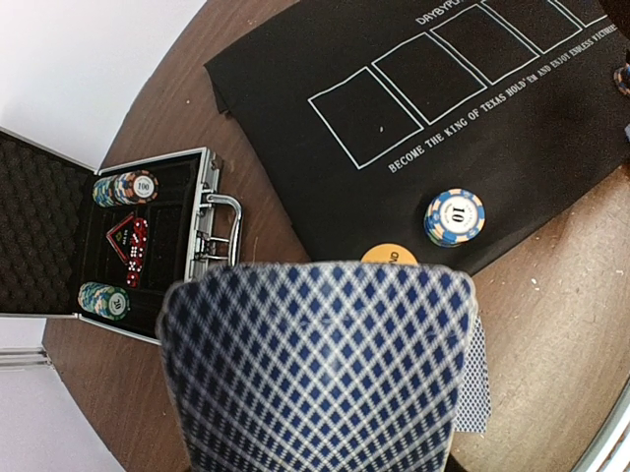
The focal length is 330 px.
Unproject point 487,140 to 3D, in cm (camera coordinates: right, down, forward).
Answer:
(14.1, -9.1, 25.2)

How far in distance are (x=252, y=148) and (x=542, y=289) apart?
306 mm

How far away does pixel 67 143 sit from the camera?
0.375 meters

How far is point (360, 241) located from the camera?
10.66 inches

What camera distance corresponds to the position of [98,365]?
37.1cm

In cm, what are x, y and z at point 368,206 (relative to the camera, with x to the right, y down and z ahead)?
(3.7, -3.2, 27.5)

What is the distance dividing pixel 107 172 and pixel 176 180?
0.125 meters

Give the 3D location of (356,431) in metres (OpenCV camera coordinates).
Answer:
(0.006, 0.035, 0.055)

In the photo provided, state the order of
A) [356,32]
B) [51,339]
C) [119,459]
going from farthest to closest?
[51,339], [119,459], [356,32]

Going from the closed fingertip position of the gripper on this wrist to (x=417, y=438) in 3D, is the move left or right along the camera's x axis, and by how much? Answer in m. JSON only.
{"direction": "right", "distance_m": 0.017}

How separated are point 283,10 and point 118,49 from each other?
0.847 feet

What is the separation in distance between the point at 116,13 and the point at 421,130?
455 mm

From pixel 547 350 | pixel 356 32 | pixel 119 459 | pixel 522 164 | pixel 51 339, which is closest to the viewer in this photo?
pixel 547 350

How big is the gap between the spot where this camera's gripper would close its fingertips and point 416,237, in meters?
0.191

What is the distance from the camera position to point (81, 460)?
34.4cm

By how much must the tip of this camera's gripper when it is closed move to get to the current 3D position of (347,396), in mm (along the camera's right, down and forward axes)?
(3, -26, -39)

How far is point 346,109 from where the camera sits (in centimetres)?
29.8

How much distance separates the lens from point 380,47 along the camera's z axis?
302mm

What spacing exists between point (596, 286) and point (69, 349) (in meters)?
0.672

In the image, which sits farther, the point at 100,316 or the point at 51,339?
the point at 51,339

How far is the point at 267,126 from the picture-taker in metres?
0.319

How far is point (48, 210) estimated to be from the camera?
31.5cm

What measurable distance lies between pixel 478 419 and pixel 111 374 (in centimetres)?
43.4

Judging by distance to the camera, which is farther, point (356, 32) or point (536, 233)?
point (356, 32)

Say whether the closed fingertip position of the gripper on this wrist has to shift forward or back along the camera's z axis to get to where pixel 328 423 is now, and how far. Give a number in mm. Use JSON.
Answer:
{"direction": "back", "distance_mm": 39}

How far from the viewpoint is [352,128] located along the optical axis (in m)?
0.292

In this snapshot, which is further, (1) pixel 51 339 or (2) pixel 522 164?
(1) pixel 51 339
